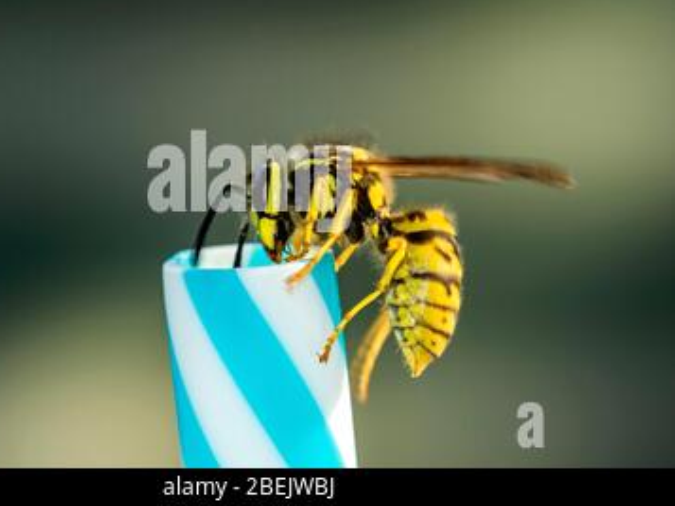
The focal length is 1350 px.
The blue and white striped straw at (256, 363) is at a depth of 5.7 cm.
